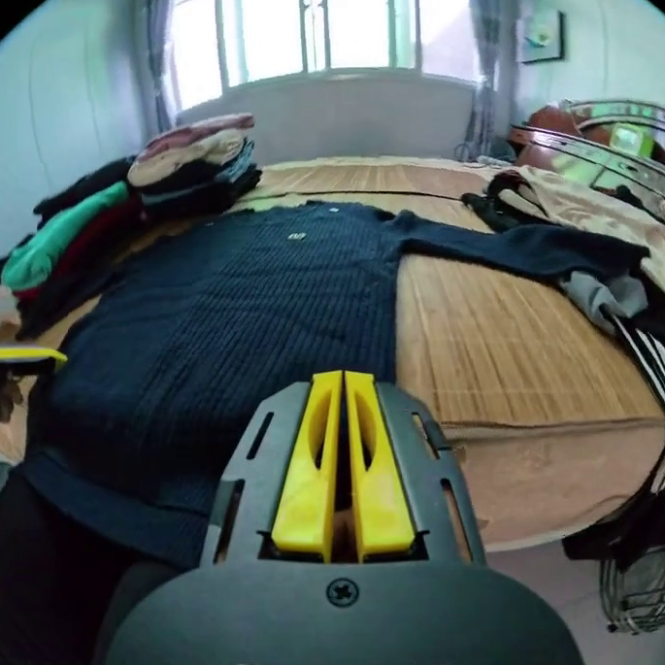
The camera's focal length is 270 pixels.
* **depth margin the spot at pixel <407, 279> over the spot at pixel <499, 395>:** 14.1cm
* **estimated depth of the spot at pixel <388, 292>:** 27.8cm
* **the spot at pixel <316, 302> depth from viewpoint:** 27.5cm
